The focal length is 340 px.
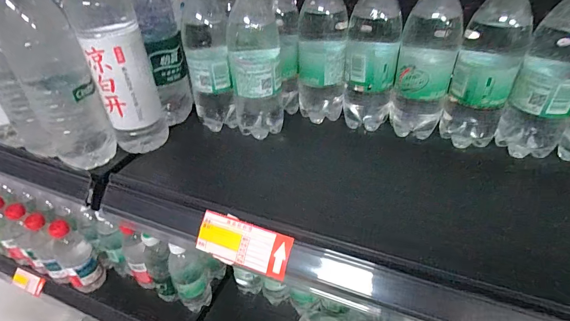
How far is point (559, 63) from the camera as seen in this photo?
0.319 meters

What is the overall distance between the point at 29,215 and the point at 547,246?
2.815ft

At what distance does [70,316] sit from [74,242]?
1413 millimetres

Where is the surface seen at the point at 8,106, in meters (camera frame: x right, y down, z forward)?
(-0.308, -0.060, 0.378)

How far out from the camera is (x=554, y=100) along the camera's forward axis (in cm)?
33.5

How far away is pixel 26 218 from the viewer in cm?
66.3

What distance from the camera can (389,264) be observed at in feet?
1.727

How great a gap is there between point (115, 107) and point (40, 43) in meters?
0.087

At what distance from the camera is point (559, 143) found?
37.0cm

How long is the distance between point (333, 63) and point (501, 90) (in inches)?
7.08

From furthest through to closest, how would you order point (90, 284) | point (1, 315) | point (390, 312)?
1. point (1, 315)
2. point (90, 284)
3. point (390, 312)

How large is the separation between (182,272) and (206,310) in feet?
0.347

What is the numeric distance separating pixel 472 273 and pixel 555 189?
0.515ft

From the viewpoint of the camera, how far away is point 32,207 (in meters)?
0.708

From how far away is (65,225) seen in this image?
633mm

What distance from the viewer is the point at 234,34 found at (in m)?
0.371

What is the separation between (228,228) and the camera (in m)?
0.322

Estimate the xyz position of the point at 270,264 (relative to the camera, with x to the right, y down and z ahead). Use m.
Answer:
(-0.013, 0.093, 0.303)

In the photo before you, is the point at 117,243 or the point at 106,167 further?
the point at 117,243

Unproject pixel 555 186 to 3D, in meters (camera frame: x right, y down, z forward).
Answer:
(0.314, 0.030, 0.394)

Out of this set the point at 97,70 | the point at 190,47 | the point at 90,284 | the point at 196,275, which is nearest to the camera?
the point at 97,70

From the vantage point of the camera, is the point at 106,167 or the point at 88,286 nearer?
the point at 106,167

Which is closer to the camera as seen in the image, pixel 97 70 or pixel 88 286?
pixel 97 70
